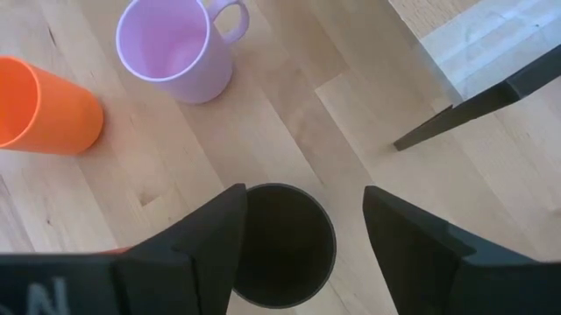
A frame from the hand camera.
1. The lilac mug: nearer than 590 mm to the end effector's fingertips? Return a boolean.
True
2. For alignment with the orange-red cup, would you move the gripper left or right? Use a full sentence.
To grasp the orange-red cup, the jaws have to slide left.
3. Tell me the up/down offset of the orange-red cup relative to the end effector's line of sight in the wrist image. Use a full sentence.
In the tool frame, the up-or-down offset from the tool line to the orange-red cup is 12 mm up.
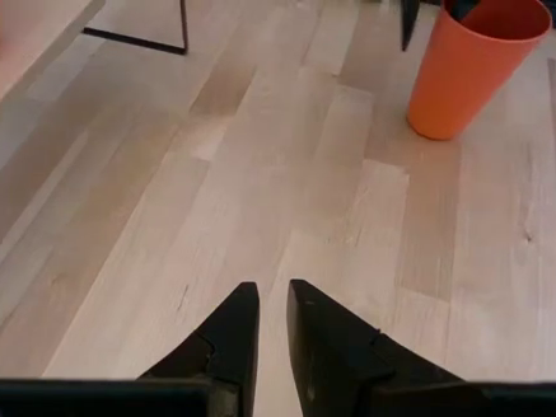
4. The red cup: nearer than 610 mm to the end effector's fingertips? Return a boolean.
True
